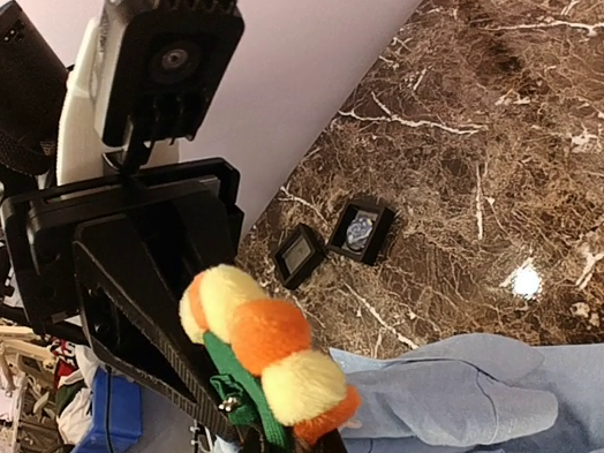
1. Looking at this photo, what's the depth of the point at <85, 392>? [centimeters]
70.5 centimeters
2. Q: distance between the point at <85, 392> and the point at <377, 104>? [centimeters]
79.8 centimeters
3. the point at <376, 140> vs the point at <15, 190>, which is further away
the point at <376, 140>
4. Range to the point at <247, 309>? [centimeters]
7.7 centimeters
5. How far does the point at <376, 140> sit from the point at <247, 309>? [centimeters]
49.4 centimeters
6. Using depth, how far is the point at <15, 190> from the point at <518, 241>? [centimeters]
39.3 centimeters
